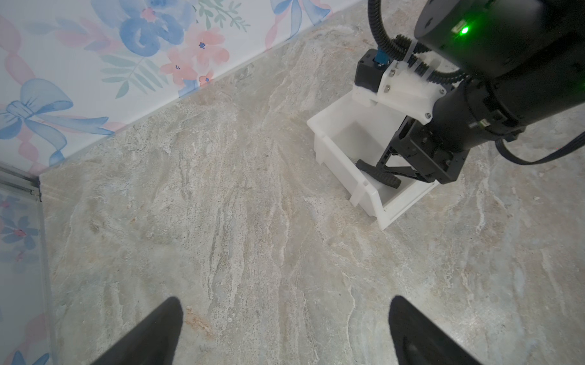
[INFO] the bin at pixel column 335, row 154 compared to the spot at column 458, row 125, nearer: spot at column 458, row 125
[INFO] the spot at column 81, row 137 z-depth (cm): 42
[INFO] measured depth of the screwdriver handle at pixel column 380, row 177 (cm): 35
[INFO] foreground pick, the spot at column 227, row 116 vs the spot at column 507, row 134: spot at column 507, row 134
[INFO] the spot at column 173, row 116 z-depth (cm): 45
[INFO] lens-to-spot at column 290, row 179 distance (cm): 38
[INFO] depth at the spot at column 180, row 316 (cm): 9
